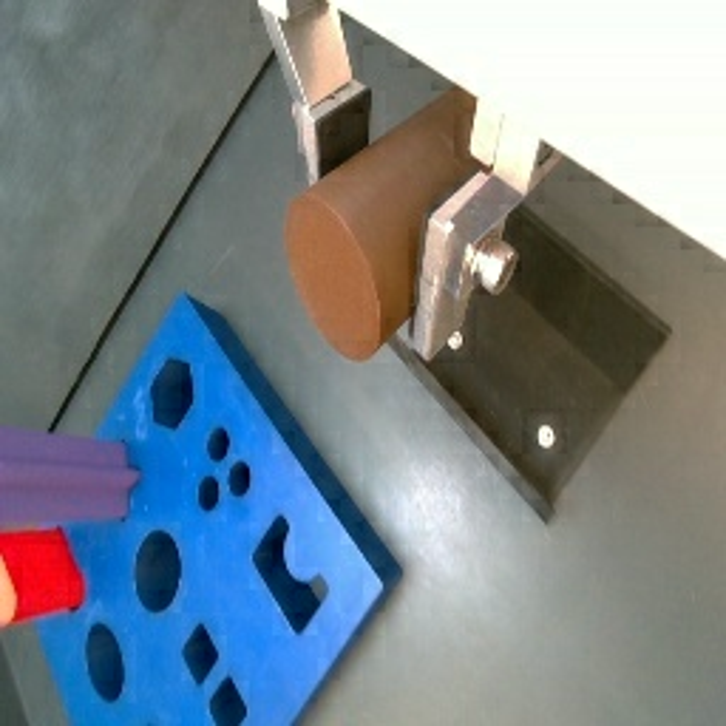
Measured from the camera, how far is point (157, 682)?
305mm

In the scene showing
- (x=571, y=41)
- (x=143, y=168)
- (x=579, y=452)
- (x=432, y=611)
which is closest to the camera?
(x=571, y=41)

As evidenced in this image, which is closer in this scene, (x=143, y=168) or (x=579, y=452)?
(x=579, y=452)

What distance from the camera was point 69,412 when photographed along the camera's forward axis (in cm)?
44.4

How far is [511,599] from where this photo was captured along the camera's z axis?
0.28 metres

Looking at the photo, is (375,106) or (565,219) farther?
(375,106)

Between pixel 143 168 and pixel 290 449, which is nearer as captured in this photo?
pixel 290 449

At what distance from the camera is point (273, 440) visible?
30.2cm

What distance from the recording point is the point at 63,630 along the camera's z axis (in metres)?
0.34

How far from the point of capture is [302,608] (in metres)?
0.30

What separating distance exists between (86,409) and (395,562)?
12.96 inches

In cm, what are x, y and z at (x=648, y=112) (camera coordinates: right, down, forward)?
(4.0, -2.6, 5.9)

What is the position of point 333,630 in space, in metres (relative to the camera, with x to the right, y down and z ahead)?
(-0.013, 0.120, 0.268)

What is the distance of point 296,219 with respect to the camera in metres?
0.14

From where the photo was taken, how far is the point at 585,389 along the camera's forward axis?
27.8 cm

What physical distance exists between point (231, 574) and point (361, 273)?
230mm

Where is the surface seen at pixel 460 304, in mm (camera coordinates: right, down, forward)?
(31, -13, 130)

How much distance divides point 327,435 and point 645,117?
29.7 cm

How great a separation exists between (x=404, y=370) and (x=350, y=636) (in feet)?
0.46

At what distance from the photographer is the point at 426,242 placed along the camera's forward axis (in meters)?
0.12

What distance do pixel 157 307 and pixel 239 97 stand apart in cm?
16.8

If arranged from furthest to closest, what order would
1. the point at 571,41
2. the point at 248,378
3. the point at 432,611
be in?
the point at 248,378 > the point at 432,611 > the point at 571,41

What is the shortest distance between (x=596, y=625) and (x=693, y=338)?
143mm
